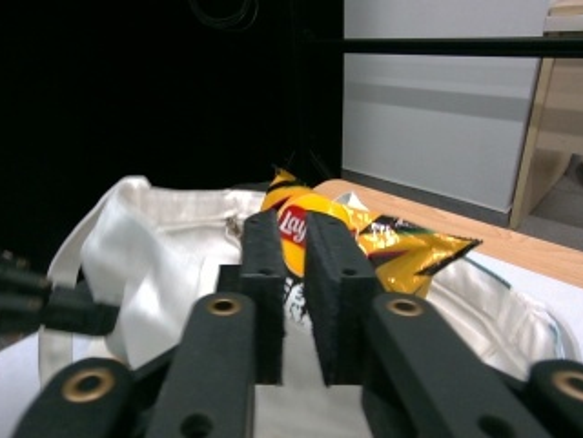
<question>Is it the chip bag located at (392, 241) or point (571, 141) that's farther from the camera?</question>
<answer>Point (571, 141), it's more distant.</answer>
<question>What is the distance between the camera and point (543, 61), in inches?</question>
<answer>Roughly 47.9 in.</answer>
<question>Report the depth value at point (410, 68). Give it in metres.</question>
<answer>The camera is 1.481 m from point (410, 68).</answer>
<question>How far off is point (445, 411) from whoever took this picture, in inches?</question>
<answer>Estimated at 1.8 in.</answer>
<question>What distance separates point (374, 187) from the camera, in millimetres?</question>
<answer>Its depth is about 1829 mm.</answer>
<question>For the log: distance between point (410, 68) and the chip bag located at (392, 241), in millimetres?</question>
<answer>Close to 1412 mm.</answer>
